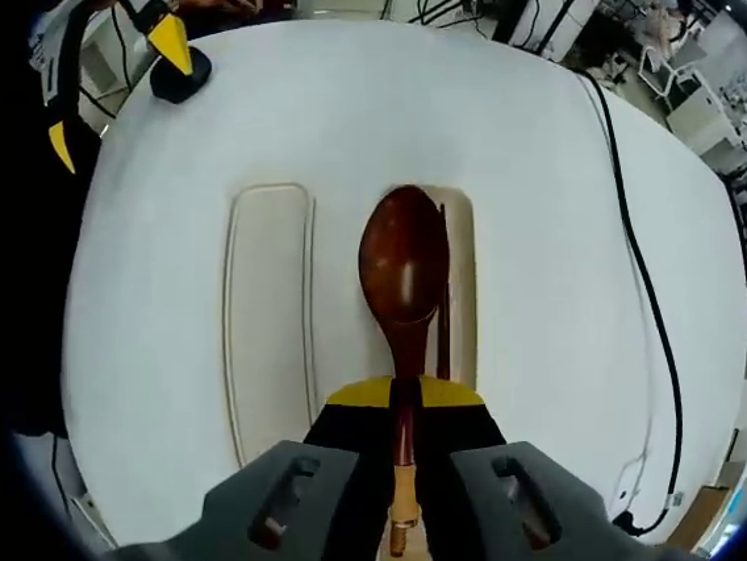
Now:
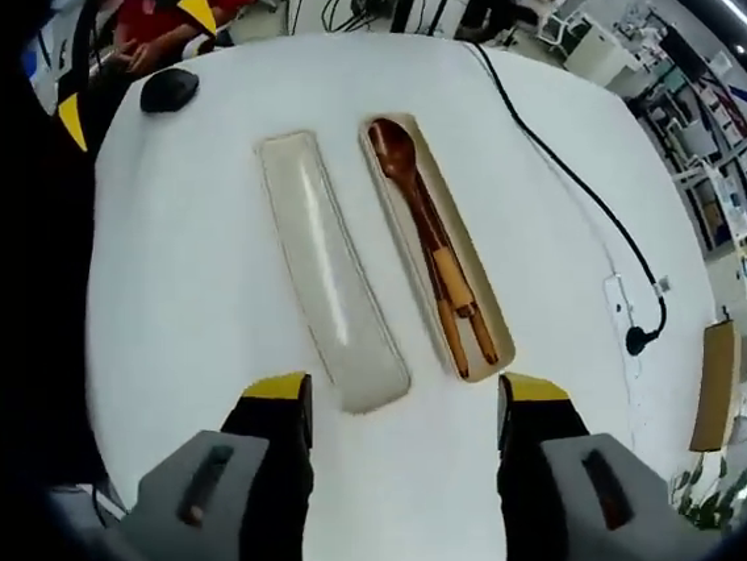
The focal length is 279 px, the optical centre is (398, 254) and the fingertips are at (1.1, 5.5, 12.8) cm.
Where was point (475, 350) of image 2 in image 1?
[419, 535]
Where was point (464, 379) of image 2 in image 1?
out of view
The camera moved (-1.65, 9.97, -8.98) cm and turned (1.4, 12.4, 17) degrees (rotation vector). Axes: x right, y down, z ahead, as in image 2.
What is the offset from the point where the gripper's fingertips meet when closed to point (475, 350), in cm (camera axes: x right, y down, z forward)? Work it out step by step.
In image 1: (419, 535)
Lens distortion: too large to triangulate
Depth ≈ 19.2 cm
Right of the camera ≈ 5.7 cm
Down from the camera ≈ 7.1 cm
From the fingertips = (right, down, depth) - fingertips = (5.7, 7.1, 19.2) - (1.1, 5.5, 12.8) = (4.6, 1.6, 6.4) cm
Would closing now pinch that exact spot? no
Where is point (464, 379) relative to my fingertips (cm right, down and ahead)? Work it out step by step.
In image 1: out of view, so can't triangulate
Depth ≈ 18.0 cm
Right of the camera ≈ 4.7 cm
Down from the camera ≈ 8.9 cm
From the fingertips = (right, down, depth) - fingertips = (4.7, 8.9, 18.0) - (1.1, 5.5, 12.8) = (3.6, 3.4, 5.2) cm
Would closing now pinch that exact spot? no
